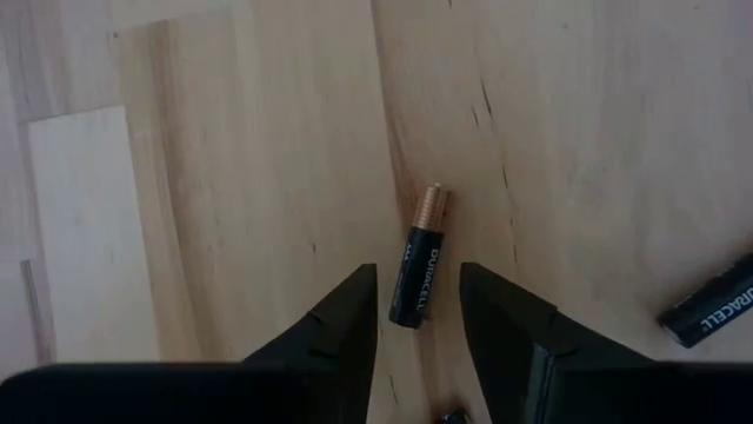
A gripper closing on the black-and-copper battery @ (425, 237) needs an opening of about 0.4 inches.
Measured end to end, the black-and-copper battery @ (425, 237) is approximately 1.8 inches.
